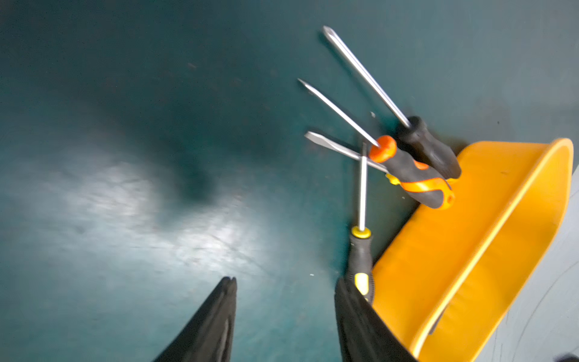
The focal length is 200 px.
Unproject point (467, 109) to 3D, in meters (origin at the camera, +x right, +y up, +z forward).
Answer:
(0.191, 0.066, 0.213)

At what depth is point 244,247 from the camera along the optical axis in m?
0.14

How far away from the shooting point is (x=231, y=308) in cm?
9.6

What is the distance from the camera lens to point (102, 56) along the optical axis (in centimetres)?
8.9

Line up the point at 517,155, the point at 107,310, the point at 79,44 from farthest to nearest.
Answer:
the point at 517,155 > the point at 107,310 > the point at 79,44

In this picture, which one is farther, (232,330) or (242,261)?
(242,261)

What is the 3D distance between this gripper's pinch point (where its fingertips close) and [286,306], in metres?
0.09

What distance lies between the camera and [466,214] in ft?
0.58

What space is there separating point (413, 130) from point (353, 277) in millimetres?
127

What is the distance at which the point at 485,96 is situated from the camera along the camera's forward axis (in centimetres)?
22.1

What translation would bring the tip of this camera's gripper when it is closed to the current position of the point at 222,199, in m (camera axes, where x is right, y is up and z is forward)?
(-0.040, 0.037, 0.032)

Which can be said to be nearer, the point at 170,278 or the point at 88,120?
the point at 88,120

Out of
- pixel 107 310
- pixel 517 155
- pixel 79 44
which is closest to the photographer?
pixel 79 44

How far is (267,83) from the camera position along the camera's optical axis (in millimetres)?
121

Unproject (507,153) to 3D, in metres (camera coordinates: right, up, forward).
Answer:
(0.199, 0.019, 0.182)

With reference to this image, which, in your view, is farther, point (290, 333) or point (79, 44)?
point (290, 333)

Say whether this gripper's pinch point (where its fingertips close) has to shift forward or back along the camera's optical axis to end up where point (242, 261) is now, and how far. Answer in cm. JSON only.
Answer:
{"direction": "forward", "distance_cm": 4.9}

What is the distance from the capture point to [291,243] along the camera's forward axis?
158 millimetres

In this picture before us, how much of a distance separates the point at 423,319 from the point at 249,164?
0.17 metres

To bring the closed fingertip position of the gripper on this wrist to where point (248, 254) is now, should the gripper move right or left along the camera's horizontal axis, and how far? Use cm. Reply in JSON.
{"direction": "left", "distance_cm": 2.8}

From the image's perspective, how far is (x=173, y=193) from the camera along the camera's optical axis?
0.375 feet

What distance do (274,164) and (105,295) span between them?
0.12m

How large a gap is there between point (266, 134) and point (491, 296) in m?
0.33

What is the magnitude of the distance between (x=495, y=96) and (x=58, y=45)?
36.3 cm

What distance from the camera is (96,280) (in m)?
0.11

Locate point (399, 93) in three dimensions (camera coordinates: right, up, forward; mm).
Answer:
(93, 64, 167)

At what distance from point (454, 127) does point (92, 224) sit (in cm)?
30.2
